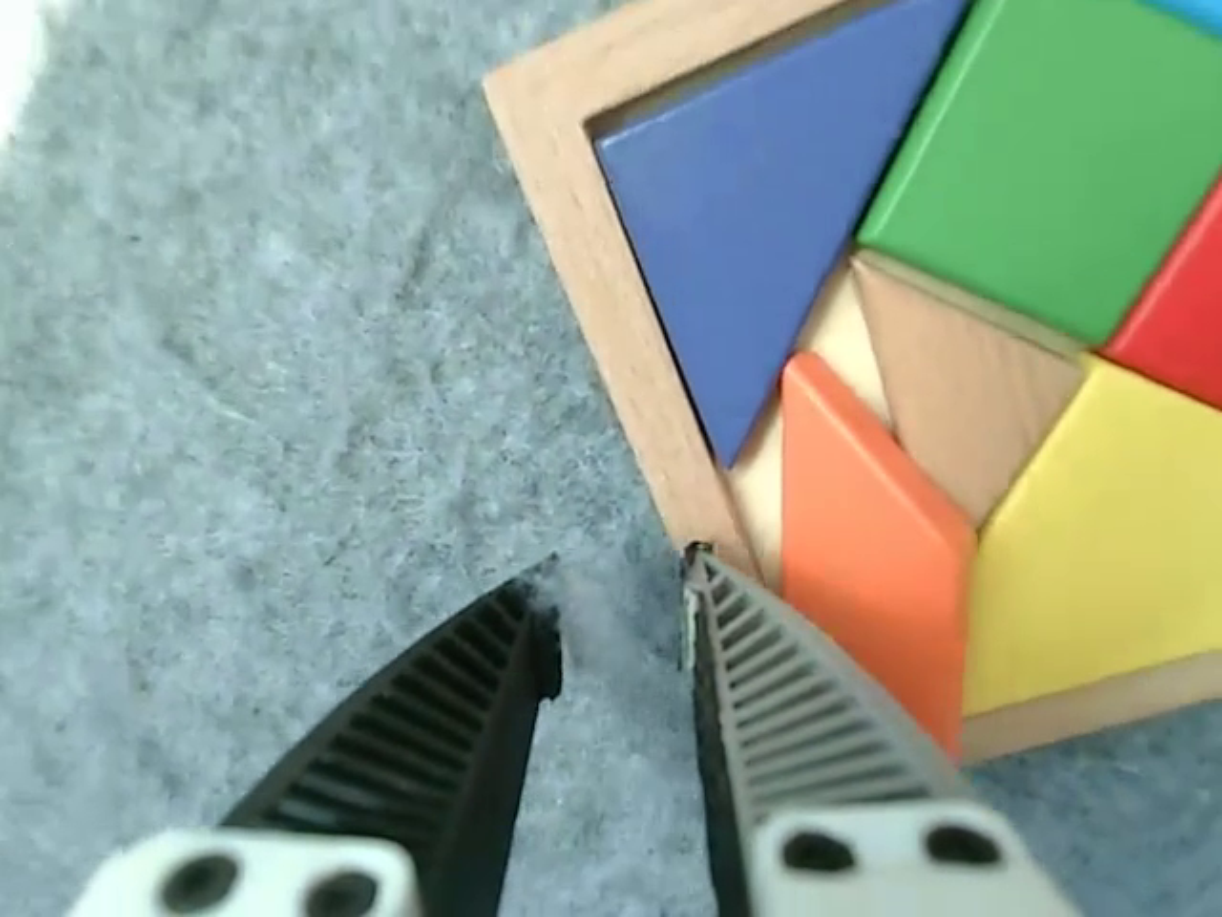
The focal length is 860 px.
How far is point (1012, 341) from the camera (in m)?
0.114
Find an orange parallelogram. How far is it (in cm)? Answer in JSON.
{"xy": [869, 545], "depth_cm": 12.1}
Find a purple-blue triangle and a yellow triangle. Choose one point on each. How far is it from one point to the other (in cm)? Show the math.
Purple-blue triangle: at (764, 172), depth: about 10.9 cm
Yellow triangle: at (1089, 554), depth: about 12.2 cm
Gap across the image: about 6.9 cm
Depth gap = 12.2 - 10.9 = 1.3 cm
Total distance = sqrt(gap across the image^2 + depth gap^2) = sqrt(6.9^2 + 1.3^2) = 7.0 cm
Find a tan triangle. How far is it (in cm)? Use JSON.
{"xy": [965, 383], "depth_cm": 11.6}
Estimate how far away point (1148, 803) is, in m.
0.146
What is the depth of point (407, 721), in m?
0.097
